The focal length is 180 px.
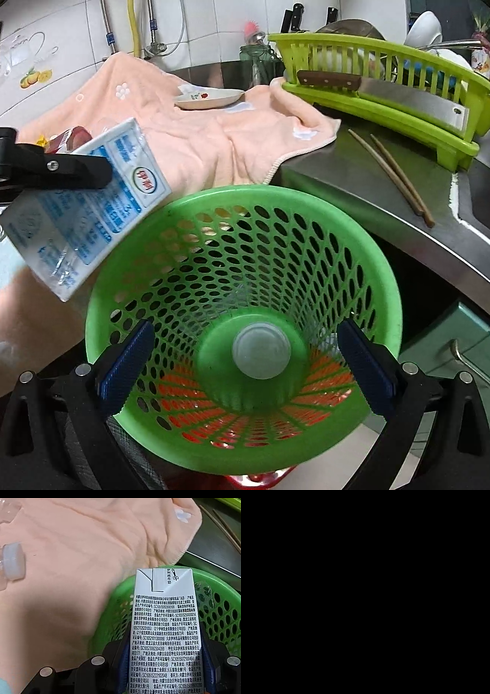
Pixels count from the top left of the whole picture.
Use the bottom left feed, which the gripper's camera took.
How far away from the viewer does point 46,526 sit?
242 mm

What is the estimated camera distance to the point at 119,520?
0.826 ft

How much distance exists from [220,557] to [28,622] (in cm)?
31.0

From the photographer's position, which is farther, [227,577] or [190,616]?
[227,577]

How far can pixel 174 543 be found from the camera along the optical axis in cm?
26.5

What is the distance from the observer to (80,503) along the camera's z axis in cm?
27.5

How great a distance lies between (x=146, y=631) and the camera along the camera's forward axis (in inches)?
4.17

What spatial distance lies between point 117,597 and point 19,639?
5.40 inches

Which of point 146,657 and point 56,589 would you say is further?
point 56,589

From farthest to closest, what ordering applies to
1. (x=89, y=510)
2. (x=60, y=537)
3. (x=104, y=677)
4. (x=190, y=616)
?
1. (x=89, y=510)
2. (x=60, y=537)
3. (x=190, y=616)
4. (x=104, y=677)

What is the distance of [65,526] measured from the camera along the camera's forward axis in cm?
24.4

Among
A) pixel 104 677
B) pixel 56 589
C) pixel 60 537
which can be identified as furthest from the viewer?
pixel 60 537

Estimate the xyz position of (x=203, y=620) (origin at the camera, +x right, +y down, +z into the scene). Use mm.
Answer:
(169, 54, 337)

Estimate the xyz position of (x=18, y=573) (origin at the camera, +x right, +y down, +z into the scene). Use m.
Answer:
(-0.117, -0.022, 0.177)

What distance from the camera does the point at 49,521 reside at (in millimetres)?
247

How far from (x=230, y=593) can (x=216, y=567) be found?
2.04 inches

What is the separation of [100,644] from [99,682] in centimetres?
13.7

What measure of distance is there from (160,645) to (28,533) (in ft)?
0.79

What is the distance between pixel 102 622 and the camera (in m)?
0.21

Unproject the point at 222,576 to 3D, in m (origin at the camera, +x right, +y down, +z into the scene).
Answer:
(0.175, -0.033, 0.271)

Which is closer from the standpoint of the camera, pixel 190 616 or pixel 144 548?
pixel 190 616

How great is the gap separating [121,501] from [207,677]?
0.923ft

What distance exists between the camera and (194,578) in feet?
0.92
